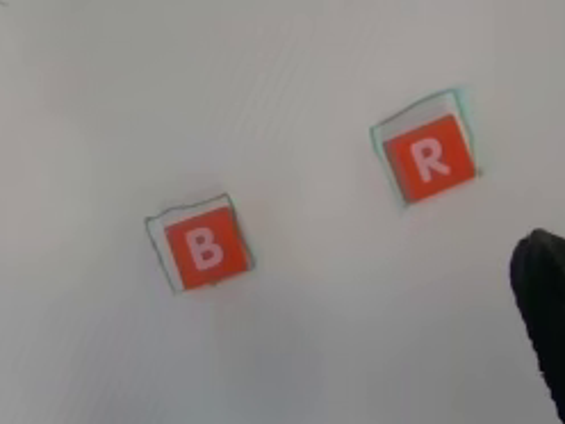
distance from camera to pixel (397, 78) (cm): 34.6
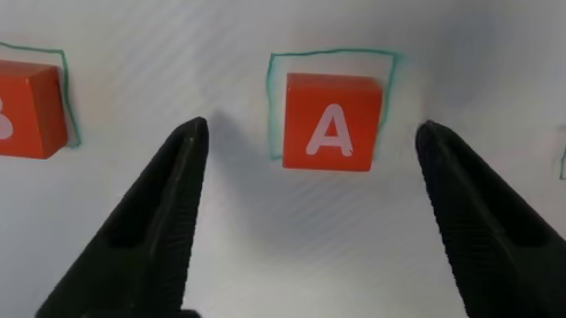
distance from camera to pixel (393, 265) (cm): 16.3
